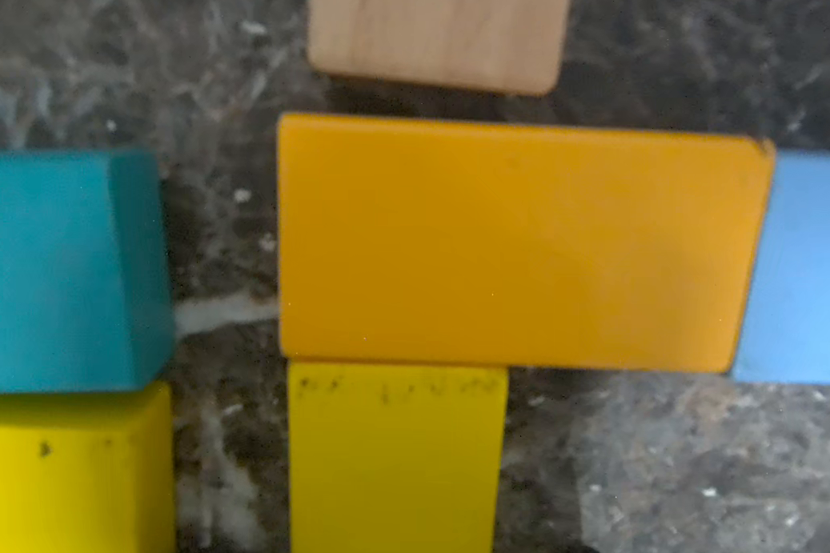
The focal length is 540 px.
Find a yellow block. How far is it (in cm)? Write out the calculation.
Location: (396, 470)
Edge pixels: (291, 543), (491, 543)
Span in the image = 491 - 291 = 200 px
Real span ≈ 2.9 cm
Depth = focal length · real span / span in the image = 540 · 2.9 / 200 = 7.8 cm
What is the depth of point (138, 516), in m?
0.078
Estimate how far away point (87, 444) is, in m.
0.073
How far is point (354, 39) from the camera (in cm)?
6.2
